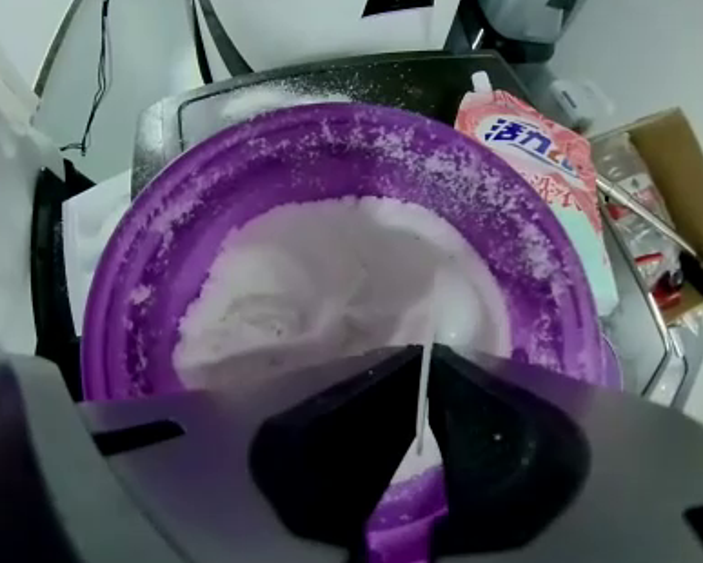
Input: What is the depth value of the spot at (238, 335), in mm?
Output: About 149mm.
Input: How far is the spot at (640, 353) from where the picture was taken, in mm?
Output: About 250mm.
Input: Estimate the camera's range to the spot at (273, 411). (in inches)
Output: About 2.7in.
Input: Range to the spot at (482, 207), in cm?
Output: About 10.8cm.
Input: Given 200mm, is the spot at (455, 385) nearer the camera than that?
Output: Yes.
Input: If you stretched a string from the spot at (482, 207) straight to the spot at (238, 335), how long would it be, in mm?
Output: About 137mm.
